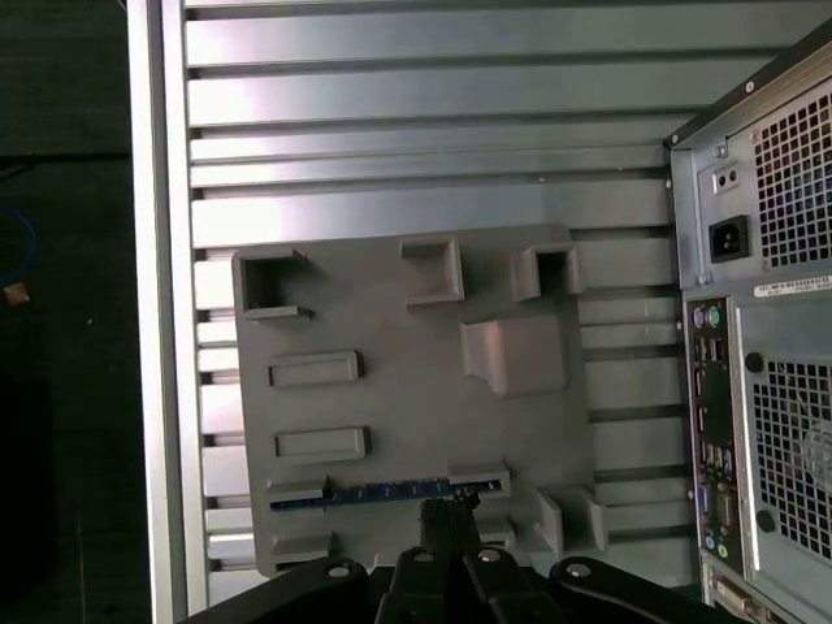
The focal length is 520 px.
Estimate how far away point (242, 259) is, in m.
0.285
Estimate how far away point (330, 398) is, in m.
0.321
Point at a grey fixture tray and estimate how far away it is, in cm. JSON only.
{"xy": [411, 367], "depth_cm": 32.3}
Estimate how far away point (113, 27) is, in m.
1.124
